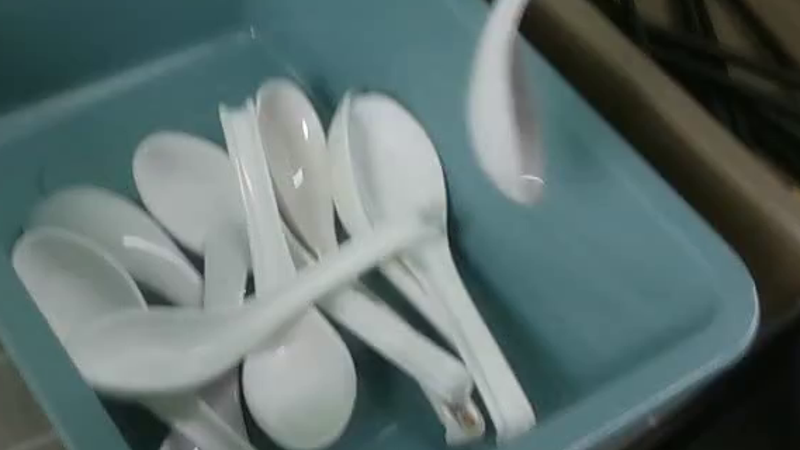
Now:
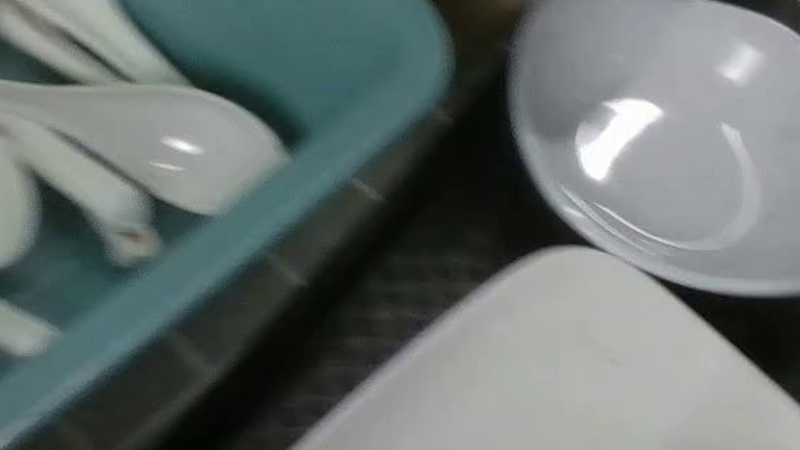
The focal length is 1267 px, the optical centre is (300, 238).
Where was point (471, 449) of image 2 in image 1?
out of view
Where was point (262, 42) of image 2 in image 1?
[569, 281]
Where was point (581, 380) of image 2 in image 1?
out of view
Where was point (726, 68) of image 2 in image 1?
out of view
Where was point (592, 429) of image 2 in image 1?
out of view
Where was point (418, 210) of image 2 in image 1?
out of view
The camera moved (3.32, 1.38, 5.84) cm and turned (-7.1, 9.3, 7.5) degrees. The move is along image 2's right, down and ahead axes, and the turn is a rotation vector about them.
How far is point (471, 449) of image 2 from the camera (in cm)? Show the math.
Match in image 1: out of view, so can't triangulate
Estimated depth: about 39.6 cm
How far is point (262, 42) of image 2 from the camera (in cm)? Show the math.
Match in image 1: (569, 281)
Lens distortion: small
Without the rotation = (569, 281) rotated by (7.1, -9.3, -7.5) degrees = (354, 103)
Parallax in x = 354 - 262 = 92 px
Pixels from centre = 354 - 300 = 54 px
Depth = (focal length * move right - pixels from centre * move ahead) / parallax = (1267 * 3.32 - 54 * 5.84) / 92 = (4206.44 - 315.36) / 92 = 3891.08 / 92 = 42.3 cm
